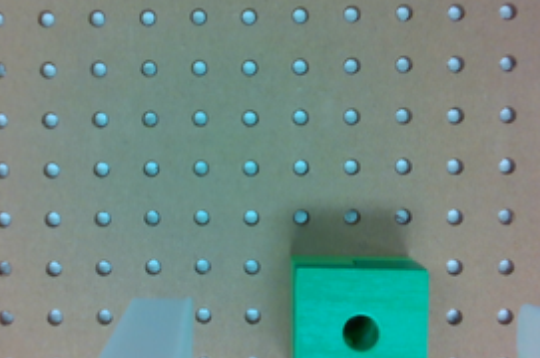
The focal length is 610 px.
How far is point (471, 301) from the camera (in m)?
0.31
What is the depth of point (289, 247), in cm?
30.9
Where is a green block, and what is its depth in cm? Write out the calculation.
Location: (359, 307)
Edges: (293, 327), (427, 327)
Apparent size = 427 - 293 = 134 px
True size ≈ 6.0 cm
Depth = focal length · true size / apparent size = 610 · 6.0 / 134 = 27.3 cm
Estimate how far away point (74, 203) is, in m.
0.31
